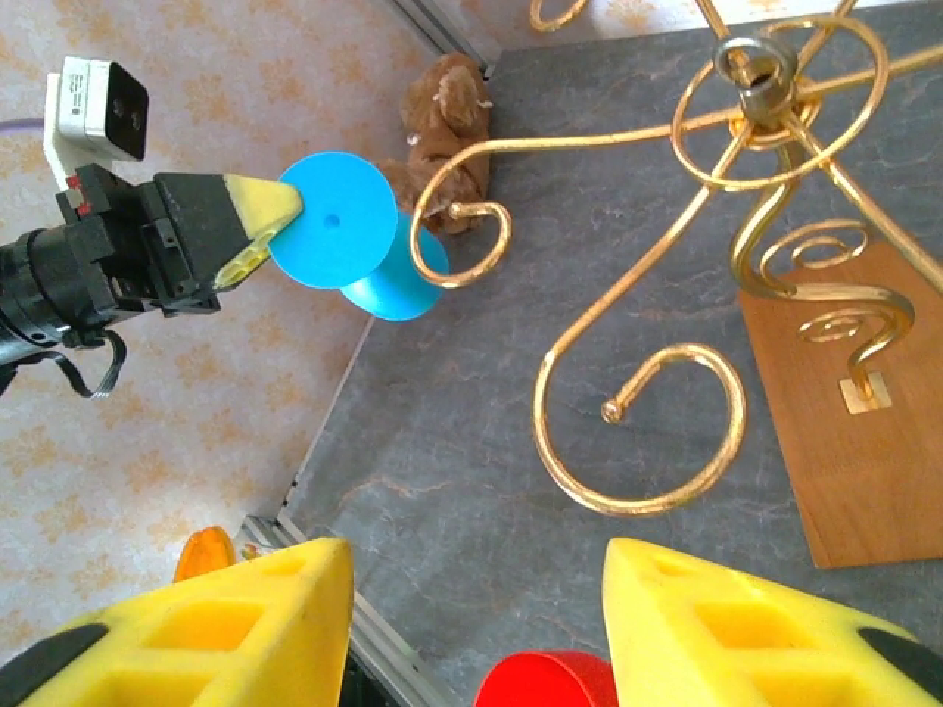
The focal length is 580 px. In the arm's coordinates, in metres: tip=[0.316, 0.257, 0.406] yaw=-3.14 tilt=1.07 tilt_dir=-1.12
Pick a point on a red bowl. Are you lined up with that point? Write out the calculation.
Red bowl: at (551, 678)
Where the gripper would land, going straight down: (849, 611)
Offset right in the picture ~ -0.156 m
Offset up in the picture ~ -0.037 m
Picture right, in the arm's axes = (cos(yaw), sin(yaw)) = (cos(-3.14), sin(-3.14)) = (-1.000, -0.002)
Picture up, in the arm's axes = (-sin(yaw), cos(yaw)) = (0.002, -1.000)
Move = offset right * picture right + offset up * picture up = -0.156 * (-1.000, -0.002) + (-0.037) * (0.002, -1.000) = (0.156, 0.037) m
New position = tip + move = (0.316, 0.257) + (0.156, 0.037) = (0.472, 0.294) m
Length of the move = sqrt(0.156**2 + 0.037**2) = 0.160 m
Lined up (within 0.02 m)? 0.160 >= 0.02, so no
